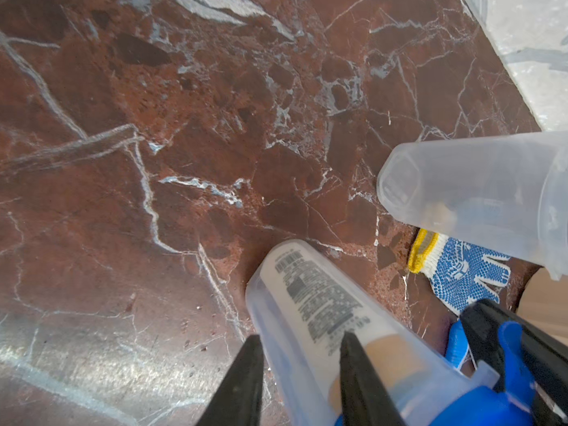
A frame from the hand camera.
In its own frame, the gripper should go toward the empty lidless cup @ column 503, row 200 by 12.1 centimeters to the right and 1.2 centimeters up.
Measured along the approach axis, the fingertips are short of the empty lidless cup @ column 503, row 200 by 8.0 centimeters.
